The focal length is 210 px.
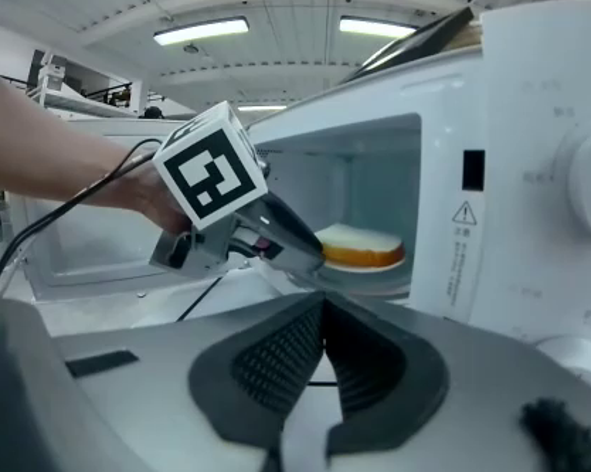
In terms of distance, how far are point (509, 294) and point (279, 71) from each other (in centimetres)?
409.6

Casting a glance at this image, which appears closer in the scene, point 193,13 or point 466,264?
point 466,264

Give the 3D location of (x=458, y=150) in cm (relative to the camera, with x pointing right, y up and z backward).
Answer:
(8.8, 4.3, -8.9)

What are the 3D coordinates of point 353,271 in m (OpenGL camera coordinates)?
(0.069, -0.044, -0.256)

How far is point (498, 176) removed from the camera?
2.25 inches

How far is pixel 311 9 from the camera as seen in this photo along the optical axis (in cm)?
153.5

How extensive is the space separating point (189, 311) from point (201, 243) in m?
0.148

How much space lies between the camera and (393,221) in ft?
1.324

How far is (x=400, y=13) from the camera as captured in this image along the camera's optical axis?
1.372 m

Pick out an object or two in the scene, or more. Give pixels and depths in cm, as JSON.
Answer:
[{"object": "warning label", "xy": [461, 233], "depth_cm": 9.8}]

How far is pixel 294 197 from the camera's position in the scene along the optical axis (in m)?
0.424

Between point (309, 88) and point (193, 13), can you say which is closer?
point (193, 13)

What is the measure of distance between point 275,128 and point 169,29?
8.954 feet

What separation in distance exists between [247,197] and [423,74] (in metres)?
0.151

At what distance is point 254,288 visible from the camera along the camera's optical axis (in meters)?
0.346

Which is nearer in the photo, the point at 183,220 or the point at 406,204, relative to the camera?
the point at 183,220

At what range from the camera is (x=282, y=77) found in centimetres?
321.7

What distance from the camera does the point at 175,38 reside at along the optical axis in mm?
1614
